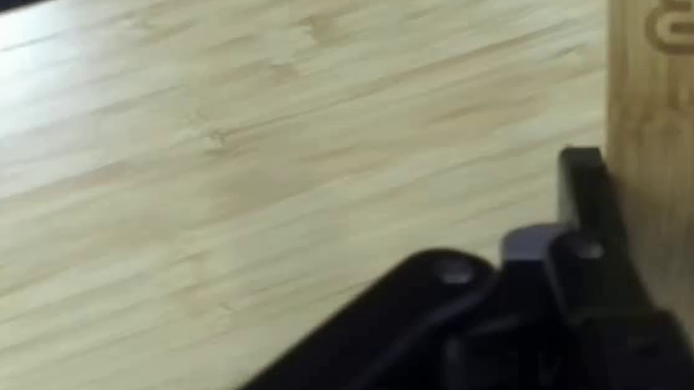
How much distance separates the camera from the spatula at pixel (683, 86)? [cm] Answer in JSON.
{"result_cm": 14.0}

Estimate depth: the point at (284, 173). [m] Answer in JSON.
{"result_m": 0.237}

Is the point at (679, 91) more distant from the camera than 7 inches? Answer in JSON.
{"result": false}

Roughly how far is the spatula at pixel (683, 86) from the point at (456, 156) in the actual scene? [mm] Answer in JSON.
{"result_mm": 102}

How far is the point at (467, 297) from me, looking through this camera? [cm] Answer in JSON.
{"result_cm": 11.5}

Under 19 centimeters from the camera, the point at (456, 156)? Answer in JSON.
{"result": false}

